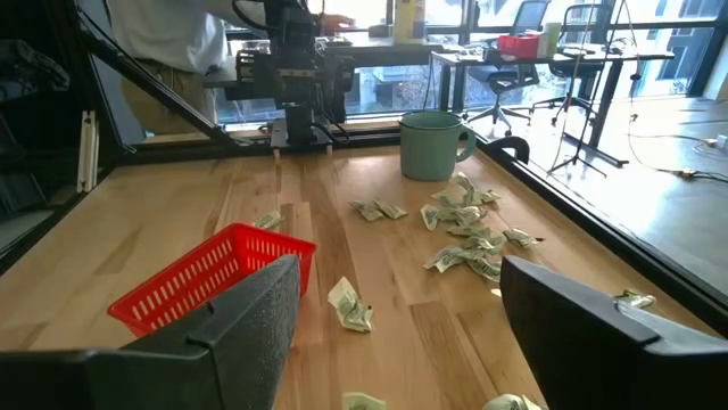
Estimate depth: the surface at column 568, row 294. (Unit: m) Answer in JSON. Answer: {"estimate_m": 0.078}
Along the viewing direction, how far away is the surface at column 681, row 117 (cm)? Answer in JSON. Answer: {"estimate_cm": 378.2}
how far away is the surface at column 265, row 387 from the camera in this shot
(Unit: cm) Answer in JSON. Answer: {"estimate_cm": 8.1}
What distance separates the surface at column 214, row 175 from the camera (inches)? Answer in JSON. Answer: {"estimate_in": 26.3}
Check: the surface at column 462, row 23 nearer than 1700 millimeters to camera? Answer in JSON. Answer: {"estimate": false}
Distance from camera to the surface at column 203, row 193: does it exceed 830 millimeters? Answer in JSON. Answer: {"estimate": false}
